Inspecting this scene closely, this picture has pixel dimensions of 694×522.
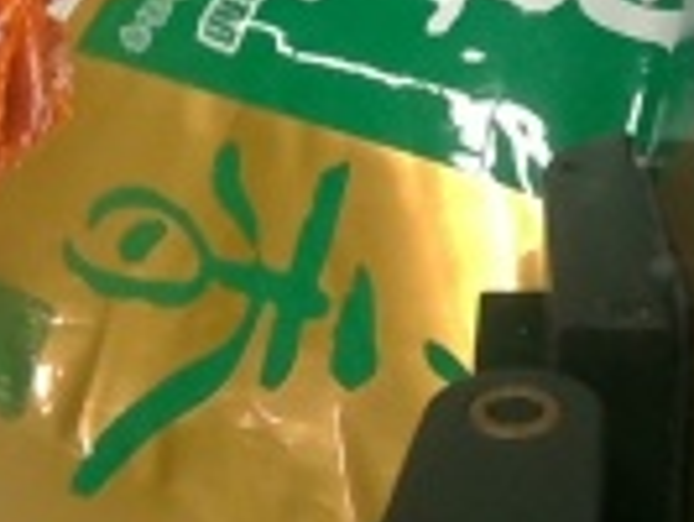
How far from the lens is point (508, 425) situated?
74mm

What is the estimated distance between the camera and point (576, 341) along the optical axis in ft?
0.252

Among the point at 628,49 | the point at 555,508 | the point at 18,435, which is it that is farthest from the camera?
the point at 18,435

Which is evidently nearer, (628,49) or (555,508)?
(555,508)

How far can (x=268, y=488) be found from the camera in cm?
12.6

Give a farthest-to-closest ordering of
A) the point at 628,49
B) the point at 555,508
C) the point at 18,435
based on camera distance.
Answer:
the point at 18,435 > the point at 628,49 > the point at 555,508

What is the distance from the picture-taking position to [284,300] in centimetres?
13.0

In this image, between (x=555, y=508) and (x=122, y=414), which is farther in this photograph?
(x=122, y=414)

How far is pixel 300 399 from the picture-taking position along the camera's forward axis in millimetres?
127

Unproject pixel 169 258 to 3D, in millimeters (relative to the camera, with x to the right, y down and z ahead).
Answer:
(-20, -1, 138)

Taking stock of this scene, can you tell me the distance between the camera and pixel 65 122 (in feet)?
0.488

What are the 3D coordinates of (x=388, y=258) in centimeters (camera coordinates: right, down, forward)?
(0.5, 0.0, 12.5)

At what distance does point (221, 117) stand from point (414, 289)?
34 millimetres

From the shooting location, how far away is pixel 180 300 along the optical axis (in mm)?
136

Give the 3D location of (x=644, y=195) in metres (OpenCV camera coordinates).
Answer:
(0.025, -0.005, 0.091)

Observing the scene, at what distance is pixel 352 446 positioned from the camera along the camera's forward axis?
0.123 metres

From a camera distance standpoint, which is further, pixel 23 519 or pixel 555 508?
pixel 23 519

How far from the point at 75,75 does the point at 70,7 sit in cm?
1.0

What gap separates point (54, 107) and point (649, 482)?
0.098m

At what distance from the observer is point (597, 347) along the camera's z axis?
7.6 cm

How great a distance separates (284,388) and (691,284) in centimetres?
5.7

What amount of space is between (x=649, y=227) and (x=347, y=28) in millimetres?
59
